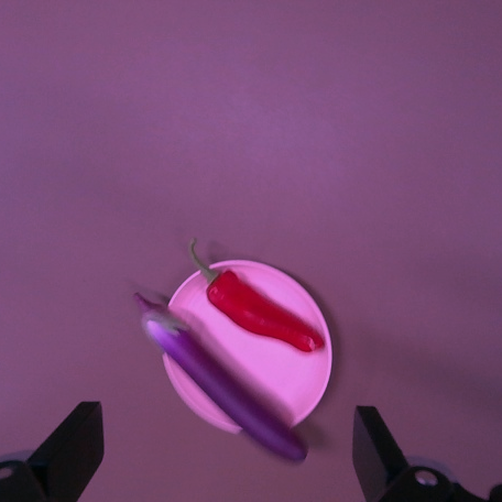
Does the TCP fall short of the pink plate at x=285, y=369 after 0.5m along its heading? No
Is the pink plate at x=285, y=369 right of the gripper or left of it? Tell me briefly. To center on the pink plate at x=285, y=369, the arm must translate right.
